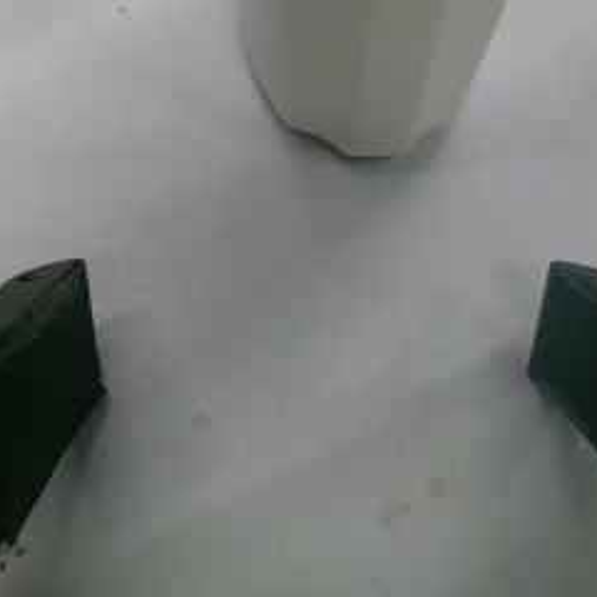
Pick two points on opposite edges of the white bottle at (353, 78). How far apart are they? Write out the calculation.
Actual size ~ 4.6 cm
Edge pixels: (259, 78), (471, 78)
Apparent size = 471 - 259 = 212 px
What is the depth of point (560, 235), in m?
0.117
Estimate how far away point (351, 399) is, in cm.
10.0
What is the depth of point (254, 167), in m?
0.123
